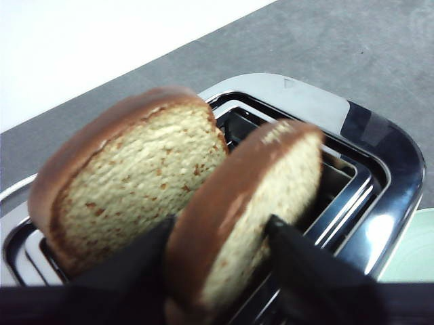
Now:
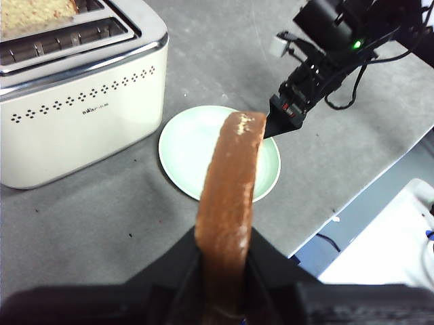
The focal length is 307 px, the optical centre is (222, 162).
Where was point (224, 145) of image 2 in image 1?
moved
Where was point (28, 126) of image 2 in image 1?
out of view
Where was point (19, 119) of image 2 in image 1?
out of view
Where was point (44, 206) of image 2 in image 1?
out of view
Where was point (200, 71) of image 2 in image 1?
hidden
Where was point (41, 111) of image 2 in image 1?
out of view
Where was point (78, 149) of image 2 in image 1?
out of view
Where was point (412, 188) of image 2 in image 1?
out of view
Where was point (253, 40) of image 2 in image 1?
[389, 82]
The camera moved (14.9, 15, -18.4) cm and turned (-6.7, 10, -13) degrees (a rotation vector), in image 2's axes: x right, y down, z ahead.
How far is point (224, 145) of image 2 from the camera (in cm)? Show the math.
Same point in image 1: it moved, so can't triangulate
Depth ≈ 10.7 cm
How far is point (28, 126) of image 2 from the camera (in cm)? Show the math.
Same point in image 1: out of view, so can't triangulate
Depth ≈ 32.2 cm
